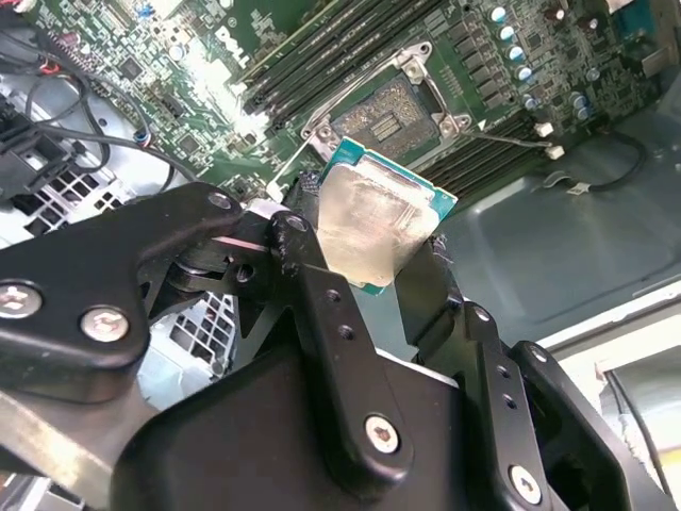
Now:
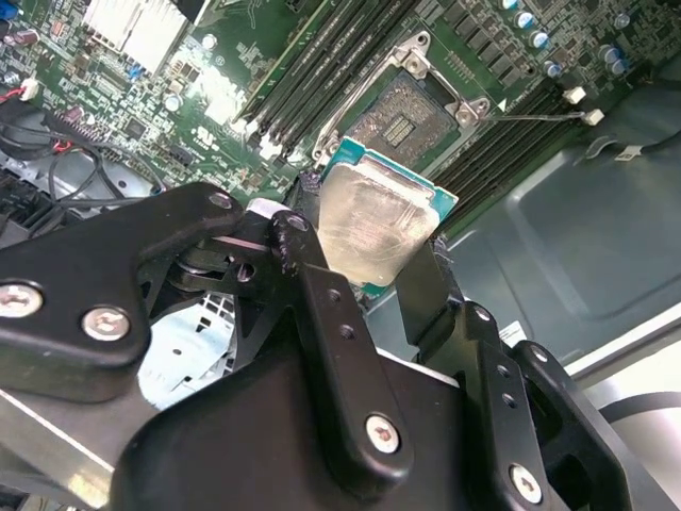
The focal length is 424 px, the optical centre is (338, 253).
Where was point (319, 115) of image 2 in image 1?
[316, 97]
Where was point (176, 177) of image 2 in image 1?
[162, 126]
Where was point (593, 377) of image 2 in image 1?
hidden
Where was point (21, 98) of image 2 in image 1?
[15, 9]
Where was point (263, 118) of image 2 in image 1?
[262, 88]
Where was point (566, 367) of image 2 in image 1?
hidden
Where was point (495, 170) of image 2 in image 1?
[463, 183]
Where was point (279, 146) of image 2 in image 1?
[272, 118]
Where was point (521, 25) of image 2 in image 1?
[512, 57]
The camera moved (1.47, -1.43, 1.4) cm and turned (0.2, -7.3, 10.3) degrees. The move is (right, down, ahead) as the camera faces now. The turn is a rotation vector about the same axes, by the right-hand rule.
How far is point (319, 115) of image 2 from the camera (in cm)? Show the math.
Match in image 1: (316, 97)
Lens distortion: small
With the camera's turn undone = (316, 97) rotated by (-0.2, 7.3, -10.3) degrees = (342, 101)
Shift in x = 342 - 319 = 23 px
Pixels from centre = 342 - 338 = 4 px
Depth = (focal length * move right - pixels from centre * move ahead) / shift = (424 * 1.47 - 4 * 1.4) / 23 = (623.28 - 5.6) / 23 = 617.68 / 23 = 26.9 cm
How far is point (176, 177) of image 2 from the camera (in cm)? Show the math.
Match in image 1: (162, 126)
Lens distortion: small
With the camera's turn undone = (162, 126) rotated by (-0.2, 7.3, -10.3) degrees = (204, 161)
Shift in x = 204 - 176 = 28 px
Pixels from centre = 204 - 338 = -134 px
Depth = (focal length * move right - pixels from centre * move ahead) / shift = (424 * 1.47 - (-134) * 1.4) / 28 = (623.28 - (-187.6)) / 28 = 810.88 / 28 = 29.0 cm
